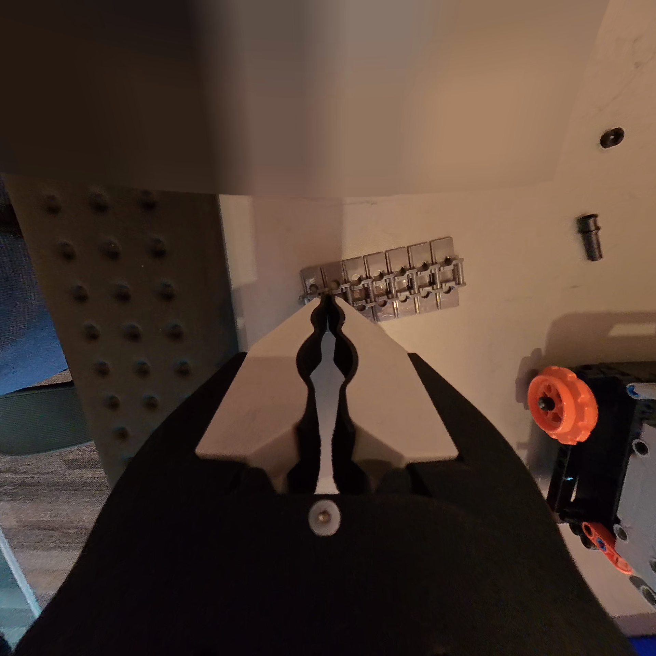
Where along the depth axis is pixel 273,275, counting from the camera? Give it in centimetres. Use a full sentence.
Measured from the camera, pixel 273,275 is 15.8cm away.
Please tell me the depth of the grey track strip at pixel 401,284 as seen from the camera. Give it in centimetres. Use a full sentence.
From the look of it, the grey track strip at pixel 401,284 is 15.6cm from the camera.
Any idea how far the grey track strip at pixel 401,284 is from pixel 646,352? Give it in centimetres. Use a full sentence.
The distance from the grey track strip at pixel 401,284 to pixel 646,352 is 15.0cm.
pixel 624,355 vs pixel 216,423, which is further away
Use a full sentence.
Measured from the camera, the farther of pixel 624,355 and pixel 216,423 is pixel 624,355.
What's farther from the viewpoint: pixel 646,352 or pixel 78,650? Use a full sentence.
Of the two, pixel 646,352 and pixel 78,650, the farther is pixel 646,352.
Estimate the real-world distance between pixel 273,275 and pixel 78,650. Give it in centimetres. Use a full sentence.
Pixel 273,275 and pixel 78,650 are 14.2cm apart.
How far is pixel 141,295 from me, looking through this camera? Give it in centimetres. Use a full sentence.
The scene depth at pixel 141,295 is 14.3cm.
